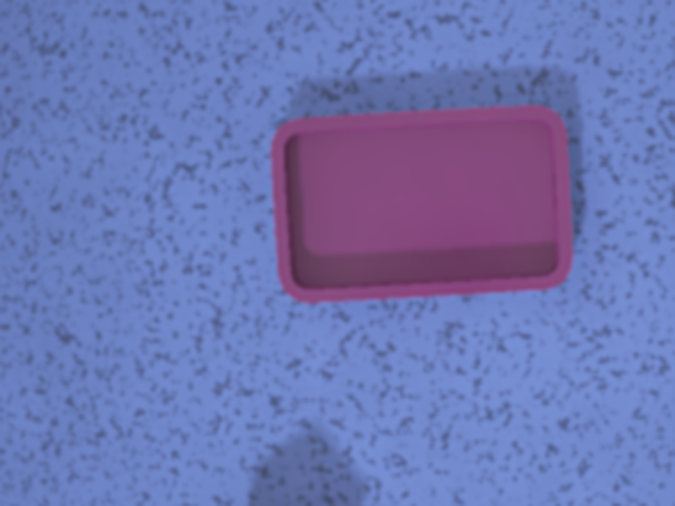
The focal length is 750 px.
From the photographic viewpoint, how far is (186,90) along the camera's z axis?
371 millimetres

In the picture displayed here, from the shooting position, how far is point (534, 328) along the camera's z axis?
13.84 inches

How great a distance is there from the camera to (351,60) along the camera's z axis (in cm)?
35.6

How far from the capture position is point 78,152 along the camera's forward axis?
0.38 meters

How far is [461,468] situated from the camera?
1.192 ft

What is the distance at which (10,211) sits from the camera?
39.3 centimetres

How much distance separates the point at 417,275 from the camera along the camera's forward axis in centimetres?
35.6

